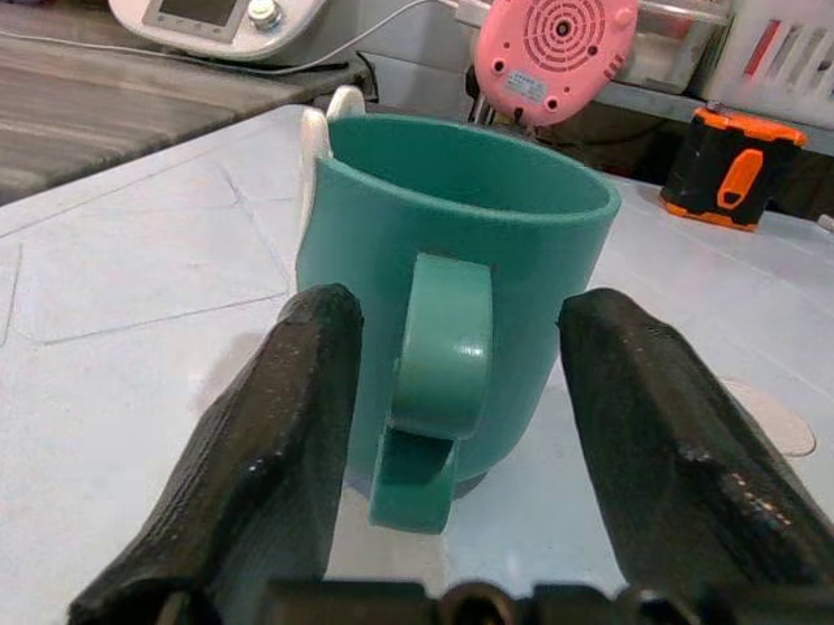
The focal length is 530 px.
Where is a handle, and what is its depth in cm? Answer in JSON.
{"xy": [441, 383], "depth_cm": 8.1}
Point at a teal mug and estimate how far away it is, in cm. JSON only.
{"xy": [461, 231], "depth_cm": 10.4}
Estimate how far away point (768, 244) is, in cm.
44.3
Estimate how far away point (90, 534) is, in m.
0.127
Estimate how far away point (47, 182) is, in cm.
30.1
